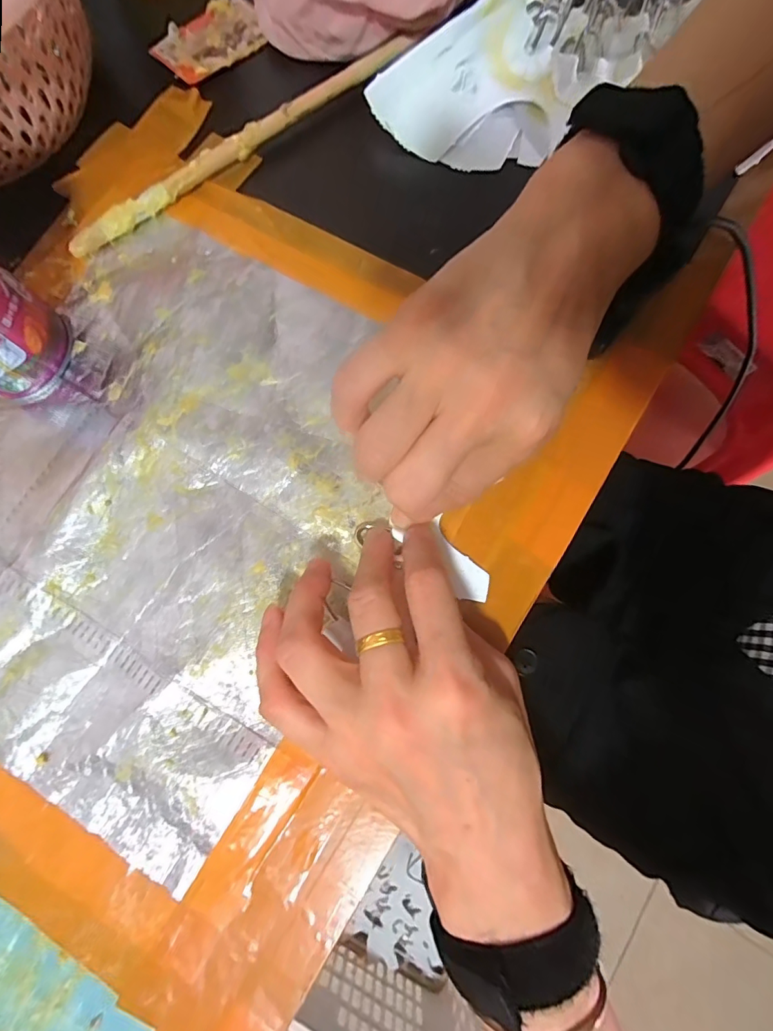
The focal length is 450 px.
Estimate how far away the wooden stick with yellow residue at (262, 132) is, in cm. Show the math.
Endpoints: (70, 252), (414, 42)
Physical span ≈ 24.9 cm
Apparent span = √((414 - 70)² + (252 - 42)²) = 403 px
Distance from the camera = focal length · physical span / apparent span = 450 · 24.9 / 403 = 27.8 cm
